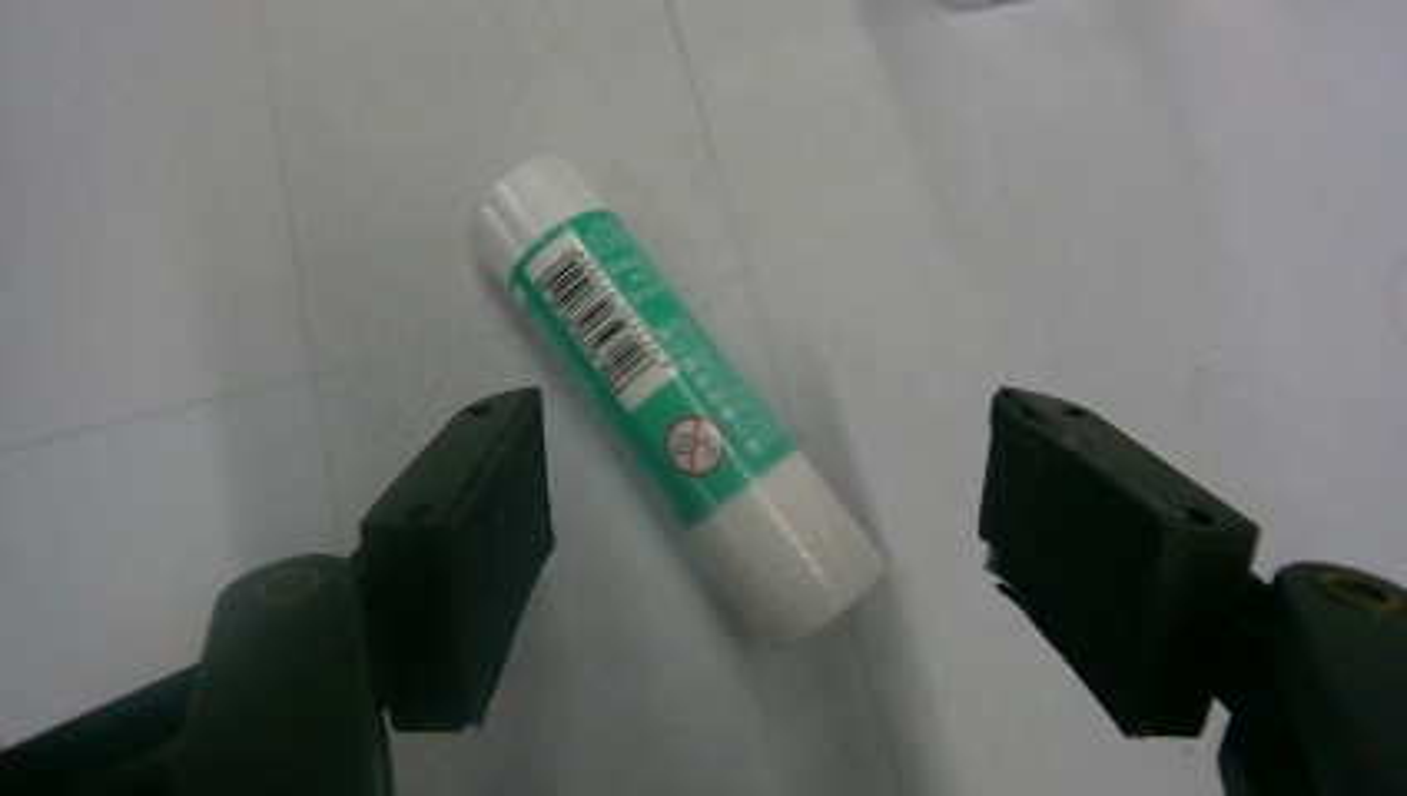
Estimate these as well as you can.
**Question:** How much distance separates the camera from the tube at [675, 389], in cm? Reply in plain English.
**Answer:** The tube at [675, 389] lies at roughly 12.3 cm from the camera.

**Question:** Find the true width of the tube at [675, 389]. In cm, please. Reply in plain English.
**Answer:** The tube at [675, 389] has a width of 2.2 cm.

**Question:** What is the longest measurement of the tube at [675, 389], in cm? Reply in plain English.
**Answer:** Measured end to end, the tube at [675, 389] is approximately 9.6 cm.

